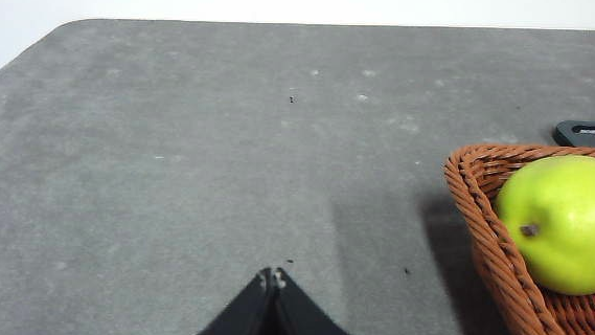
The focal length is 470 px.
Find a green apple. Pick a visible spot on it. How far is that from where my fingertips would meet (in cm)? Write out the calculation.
Where the fingertips would meet: at (272, 284), depth ≈ 13.3 cm
Green apple: at (547, 205), depth ≈ 23.3 cm
Forward = object depth − fingertip depth = 23.3 − 13.3 = 10.0 cm
Right of the fingertips ≈ 13.4 cm
Down from the fingertips ≈ -1.8 cm
Distance = √(forward² + right² + down²) = √(10.0² + 13.4² + (-1.8)²) = 16.8 cm
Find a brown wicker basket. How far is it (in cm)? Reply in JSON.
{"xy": [553, 328], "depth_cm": 18.2}
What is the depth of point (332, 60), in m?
0.604
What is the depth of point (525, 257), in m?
0.240
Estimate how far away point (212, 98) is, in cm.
50.1
